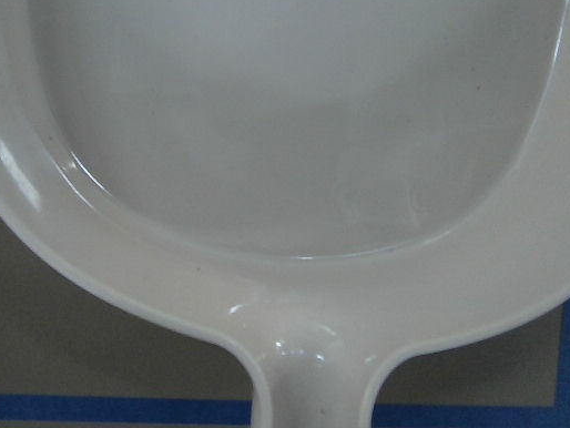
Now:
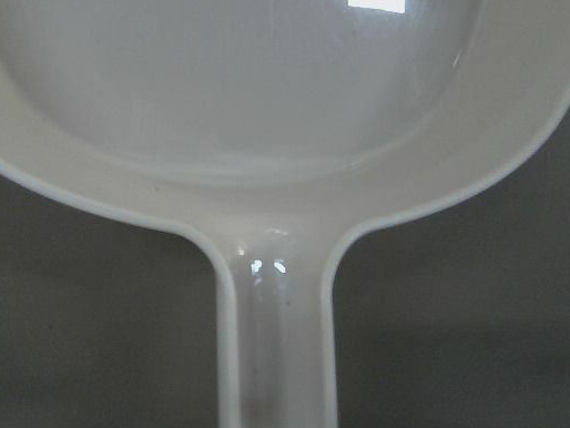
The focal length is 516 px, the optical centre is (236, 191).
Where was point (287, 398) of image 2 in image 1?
out of view
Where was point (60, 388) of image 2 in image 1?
out of view
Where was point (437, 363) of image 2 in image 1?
out of view
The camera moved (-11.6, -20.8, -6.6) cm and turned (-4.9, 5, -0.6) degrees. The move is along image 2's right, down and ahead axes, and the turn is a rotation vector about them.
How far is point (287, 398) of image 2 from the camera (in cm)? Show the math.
Match in image 1: out of view, so can't triangulate
Depth ≈ 13.2 cm
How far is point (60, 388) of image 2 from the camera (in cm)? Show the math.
Match in image 1: out of view, so can't triangulate
Depth ≈ 21.0 cm
